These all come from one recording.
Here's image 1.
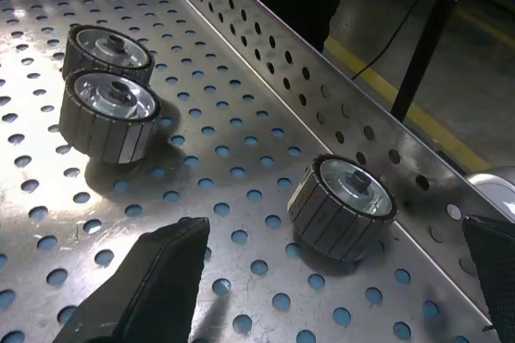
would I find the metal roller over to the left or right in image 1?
right
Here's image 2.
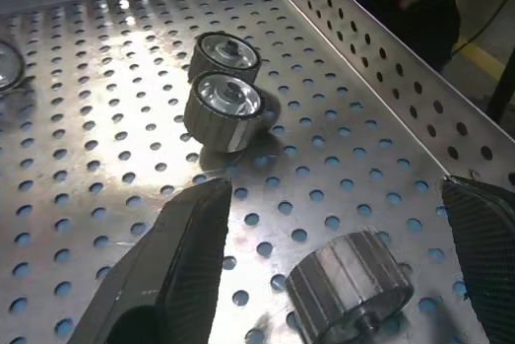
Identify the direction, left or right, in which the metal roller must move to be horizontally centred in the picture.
left
